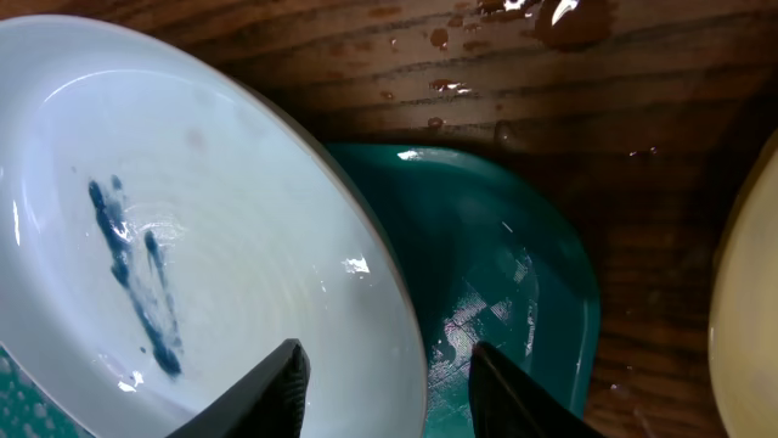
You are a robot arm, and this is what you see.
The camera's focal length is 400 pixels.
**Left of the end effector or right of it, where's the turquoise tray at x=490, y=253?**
right

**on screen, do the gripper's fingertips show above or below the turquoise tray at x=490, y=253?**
below

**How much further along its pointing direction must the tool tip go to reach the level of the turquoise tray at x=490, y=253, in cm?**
~3.4 cm

